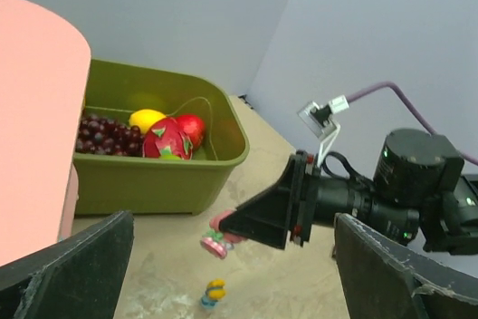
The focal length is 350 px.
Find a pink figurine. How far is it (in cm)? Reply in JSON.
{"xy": [218, 243], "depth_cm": 40.2}
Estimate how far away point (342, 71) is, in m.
0.918
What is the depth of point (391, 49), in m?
0.819
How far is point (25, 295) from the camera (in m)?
0.074
